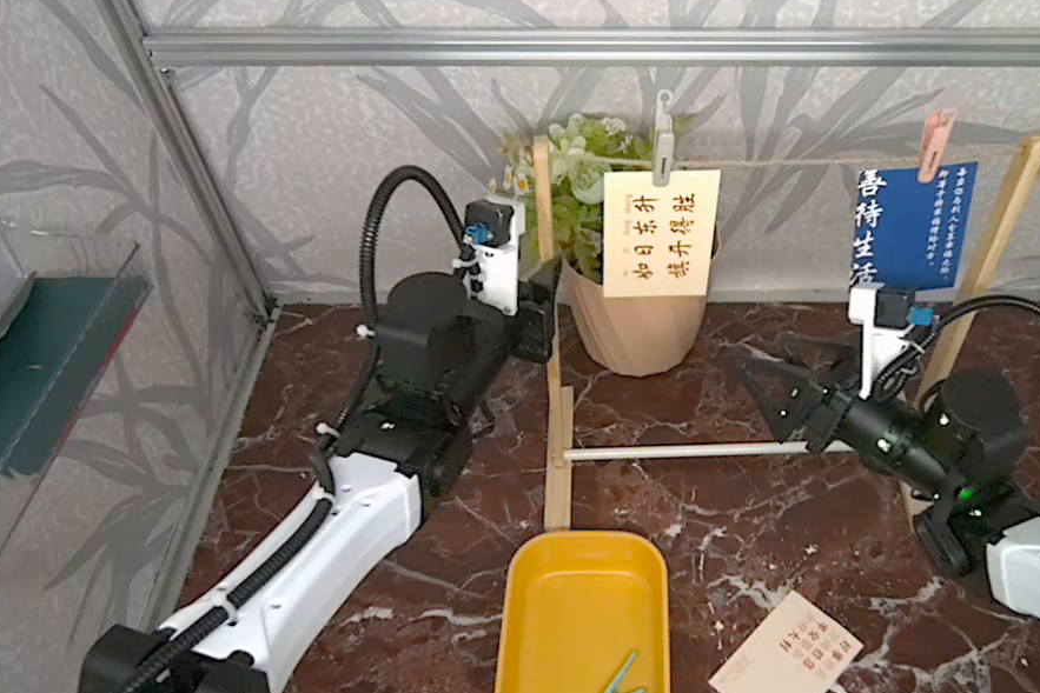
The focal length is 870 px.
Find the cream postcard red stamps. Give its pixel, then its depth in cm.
(796, 654), 89.8 cm
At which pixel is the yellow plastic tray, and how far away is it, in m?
(573, 610), 0.921 m
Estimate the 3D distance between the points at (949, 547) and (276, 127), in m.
0.901
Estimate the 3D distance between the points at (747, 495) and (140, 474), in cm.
70.2
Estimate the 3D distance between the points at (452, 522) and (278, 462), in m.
0.237
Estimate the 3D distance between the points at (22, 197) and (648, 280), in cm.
59.1
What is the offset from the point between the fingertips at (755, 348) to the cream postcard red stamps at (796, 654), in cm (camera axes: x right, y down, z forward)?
6.0, 31.4, 12.7
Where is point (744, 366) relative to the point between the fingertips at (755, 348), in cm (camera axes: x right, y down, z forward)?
-1.4, 1.6, -4.0
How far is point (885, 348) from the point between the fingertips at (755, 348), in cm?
11.9
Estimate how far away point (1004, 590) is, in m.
0.627
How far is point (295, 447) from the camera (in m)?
1.076
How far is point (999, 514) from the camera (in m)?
0.662
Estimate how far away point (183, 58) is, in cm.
95.2
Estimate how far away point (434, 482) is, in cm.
61.5
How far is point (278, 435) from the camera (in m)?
1.082
